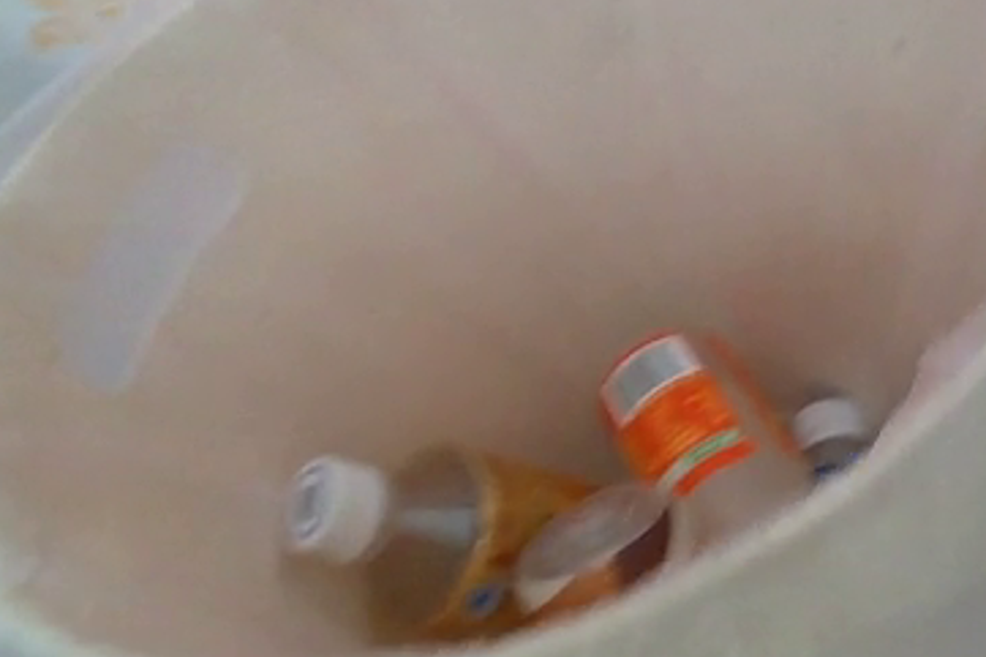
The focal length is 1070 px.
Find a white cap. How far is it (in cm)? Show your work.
Position in the image: (341, 500)
Edges: (289, 498), (381, 520)
Apparent size = √((381 − 289)² + (520 − 498)²) = 95 px
Real size ≈ 2.9 cm
Distance from the camera = focal length × real size ÷ apparent size = 1070 × 2.9 ÷ 95 = 32.7 cm
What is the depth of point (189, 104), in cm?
30.3
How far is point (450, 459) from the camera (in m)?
0.355
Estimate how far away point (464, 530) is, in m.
0.334
